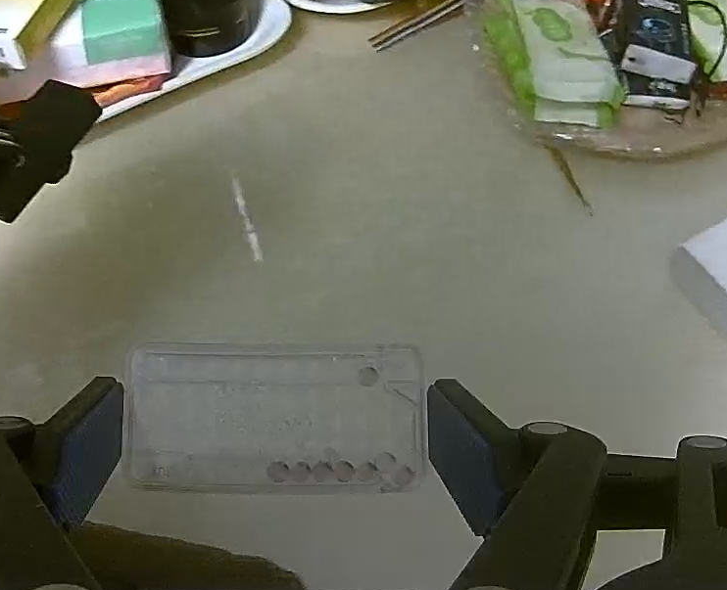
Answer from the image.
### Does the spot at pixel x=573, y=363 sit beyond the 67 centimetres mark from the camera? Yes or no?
no

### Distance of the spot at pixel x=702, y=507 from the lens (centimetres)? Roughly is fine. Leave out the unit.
8

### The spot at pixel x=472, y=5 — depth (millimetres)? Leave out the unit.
501

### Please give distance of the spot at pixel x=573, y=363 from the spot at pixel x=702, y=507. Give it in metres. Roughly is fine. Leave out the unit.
0.28

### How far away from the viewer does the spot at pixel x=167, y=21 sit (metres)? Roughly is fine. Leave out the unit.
0.50

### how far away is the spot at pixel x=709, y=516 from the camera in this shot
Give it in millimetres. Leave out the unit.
73

